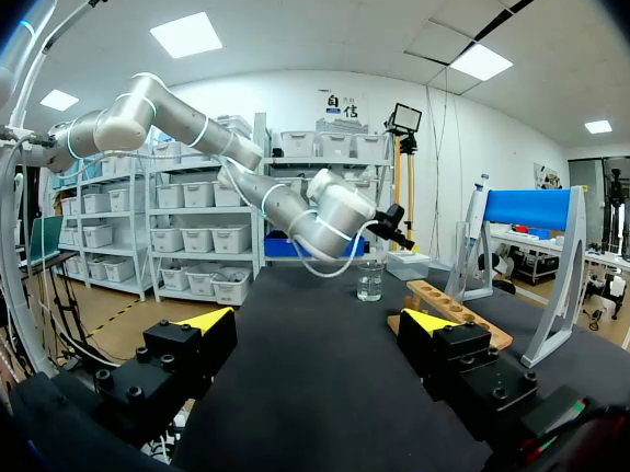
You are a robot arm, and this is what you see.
Can you tell how far the point at (259, 250) is from the camera? Answer: The point at (259, 250) is at a depth of 1.95 metres.
Can you tell how far the point at (346, 350) is from the camera? Answer: The point at (346, 350) is at a depth of 0.33 metres.
Can you tell how far the point at (202, 172) is from the camera? Answer: The point at (202, 172) is at a depth of 2.27 metres.
Can you tell how far the point at (278, 92) is from the camera? Answer: The point at (278, 92) is at a depth of 2.27 metres.
Can you tell how far the point at (361, 38) is from the camera? Answer: The point at (361, 38) is at a depth of 1.60 metres.
